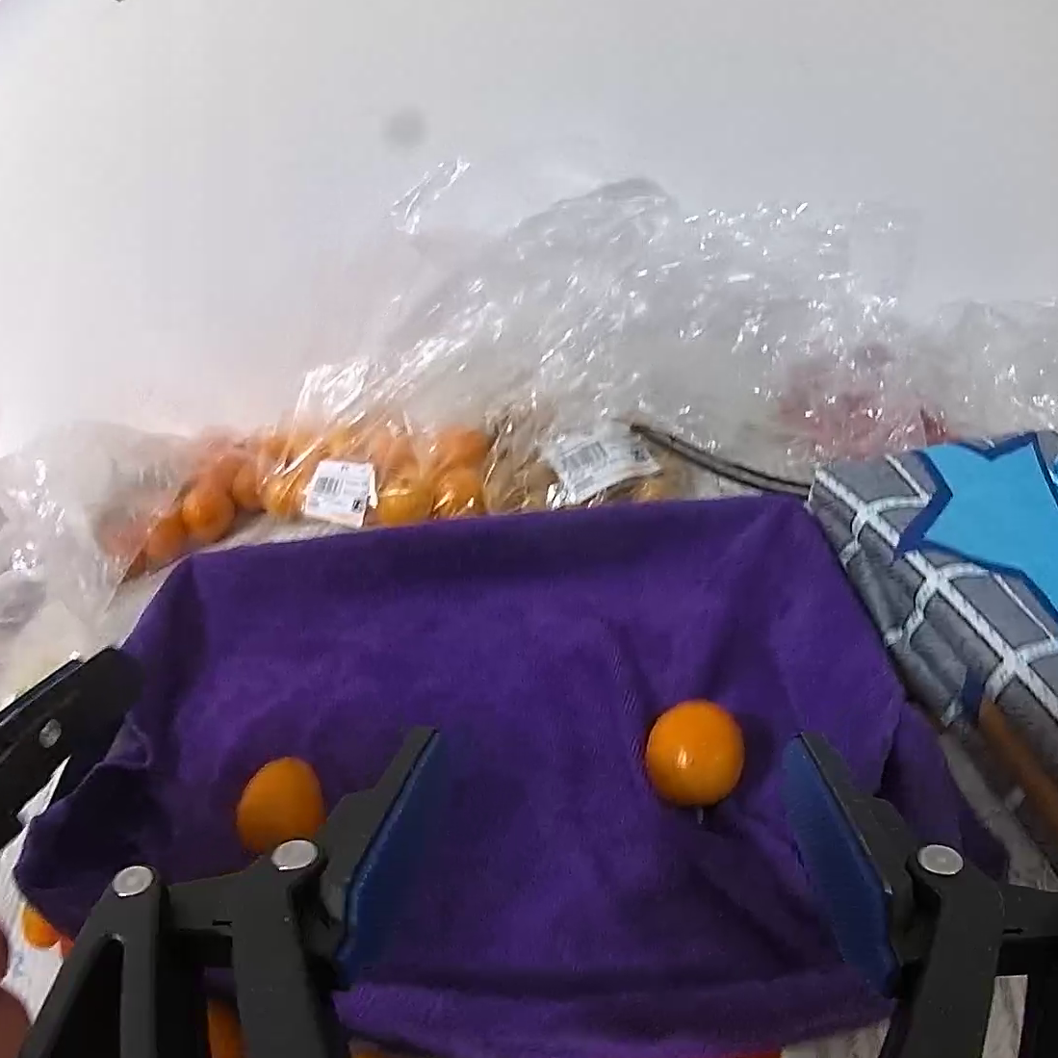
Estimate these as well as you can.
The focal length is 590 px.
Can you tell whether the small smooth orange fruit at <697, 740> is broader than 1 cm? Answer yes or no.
yes
